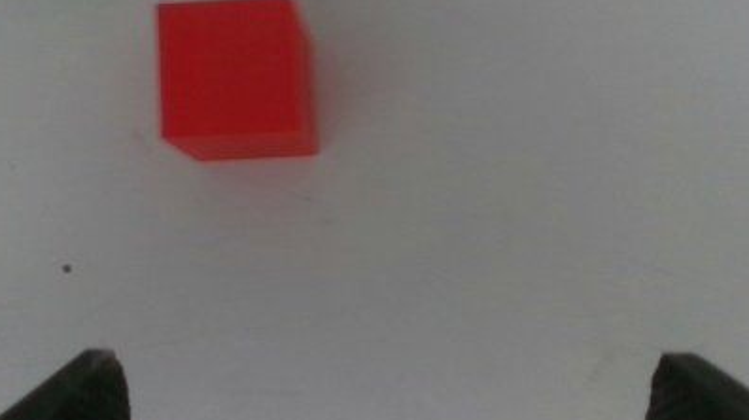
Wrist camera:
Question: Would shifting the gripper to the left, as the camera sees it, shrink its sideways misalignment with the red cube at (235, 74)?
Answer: yes

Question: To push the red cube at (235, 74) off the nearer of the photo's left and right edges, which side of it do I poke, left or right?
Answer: right

